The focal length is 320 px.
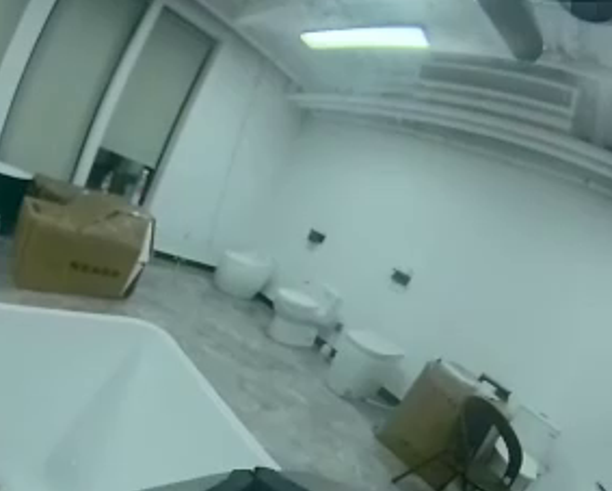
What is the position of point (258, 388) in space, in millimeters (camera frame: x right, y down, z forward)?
(-293, 934, 1984)

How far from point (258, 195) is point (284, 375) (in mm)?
2761

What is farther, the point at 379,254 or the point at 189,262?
the point at 189,262

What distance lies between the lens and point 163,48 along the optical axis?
10.556 ft

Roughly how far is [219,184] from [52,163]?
1971 millimetres

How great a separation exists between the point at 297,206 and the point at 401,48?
215.2cm

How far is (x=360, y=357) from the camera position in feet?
8.25

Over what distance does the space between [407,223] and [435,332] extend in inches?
44.17

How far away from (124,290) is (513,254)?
3234mm

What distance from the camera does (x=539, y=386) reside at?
2338 mm

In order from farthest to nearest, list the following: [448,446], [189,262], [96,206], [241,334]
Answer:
[189,262] → [241,334] → [96,206] → [448,446]

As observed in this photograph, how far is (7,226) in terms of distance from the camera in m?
2.06

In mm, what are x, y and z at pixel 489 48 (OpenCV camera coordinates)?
(1394, -1489, 2260)

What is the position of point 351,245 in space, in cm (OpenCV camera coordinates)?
(50.7, -0.4, 371.5)

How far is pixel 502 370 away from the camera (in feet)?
8.32

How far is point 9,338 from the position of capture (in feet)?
1.80

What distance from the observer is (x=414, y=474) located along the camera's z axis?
182.1 centimetres

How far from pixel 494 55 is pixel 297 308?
2613 millimetres

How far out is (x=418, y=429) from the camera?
195.7cm

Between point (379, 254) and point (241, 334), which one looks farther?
point (379, 254)

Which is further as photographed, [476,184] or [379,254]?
[379,254]

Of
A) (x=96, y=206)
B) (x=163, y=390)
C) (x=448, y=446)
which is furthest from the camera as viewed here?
(x=96, y=206)

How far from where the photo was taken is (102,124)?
294.2 centimetres
